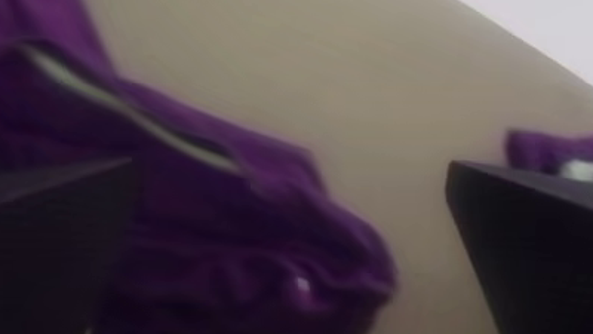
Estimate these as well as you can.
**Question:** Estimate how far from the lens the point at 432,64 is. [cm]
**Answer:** roughly 44.0 centimetres

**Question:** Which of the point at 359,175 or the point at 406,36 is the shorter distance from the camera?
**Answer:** the point at 359,175

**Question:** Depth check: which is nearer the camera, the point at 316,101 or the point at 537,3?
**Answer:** the point at 316,101

